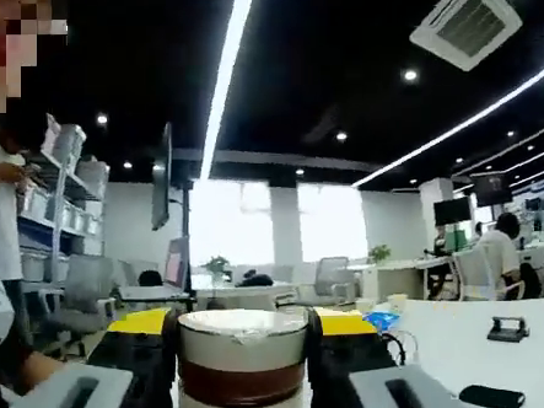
Q: In the actual world, the point at (413, 108) is how far from the point at (436, 194)?
A: About 261 cm, straight-line.
Q: In the actual world, the white cylindrical cup lid at (241, 341) is how far from the point at (387, 202)?
A: About 619 cm, straight-line.
Q: In the actual world, the point at (383, 256) is how far from the point at (205, 157)?
A: About 335 cm, straight-line.
Q: In the actual world, the point at (287, 372) is how far from the point at (190, 114)?
A: About 350 cm, straight-line.
Q: the depth at the point at (383, 256)?
A: 405 cm or so.
